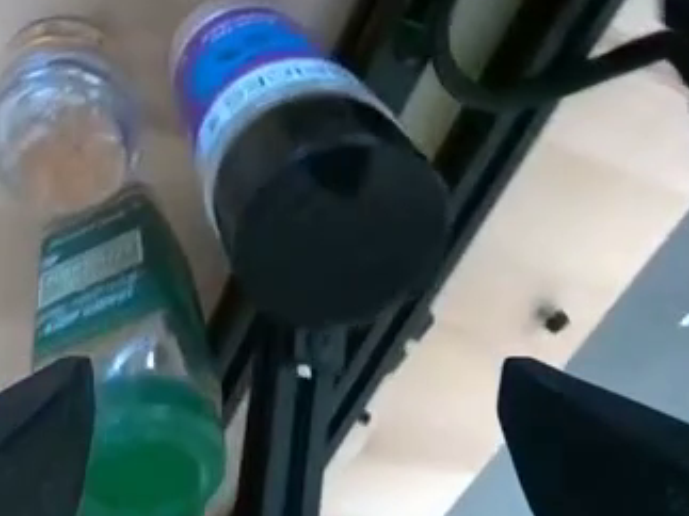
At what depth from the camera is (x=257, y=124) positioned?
0.154m

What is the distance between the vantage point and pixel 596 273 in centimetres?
32.9

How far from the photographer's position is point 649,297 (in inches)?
42.33

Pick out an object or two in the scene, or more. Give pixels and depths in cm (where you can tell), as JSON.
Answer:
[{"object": "green-capped jar", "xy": [126, 393], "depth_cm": 17.1}, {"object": "clear jar", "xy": [62, 101]}]

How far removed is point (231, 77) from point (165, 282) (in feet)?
0.224

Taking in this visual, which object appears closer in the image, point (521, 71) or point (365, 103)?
point (365, 103)

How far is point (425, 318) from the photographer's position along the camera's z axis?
29.8 centimetres

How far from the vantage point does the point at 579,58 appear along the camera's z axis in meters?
0.249

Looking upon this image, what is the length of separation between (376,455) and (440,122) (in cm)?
17.7

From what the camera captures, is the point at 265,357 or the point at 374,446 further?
the point at 374,446

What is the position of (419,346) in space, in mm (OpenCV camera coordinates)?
(32, 40, 318)

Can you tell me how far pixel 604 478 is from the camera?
0.280 ft

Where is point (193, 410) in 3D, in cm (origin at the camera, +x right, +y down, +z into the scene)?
(-4.0, 4.0, 17.7)

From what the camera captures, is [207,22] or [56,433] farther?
[207,22]

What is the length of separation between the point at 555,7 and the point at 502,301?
0.128 metres

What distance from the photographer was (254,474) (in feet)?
0.676

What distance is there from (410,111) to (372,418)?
0.154 meters

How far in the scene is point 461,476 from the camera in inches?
15.11
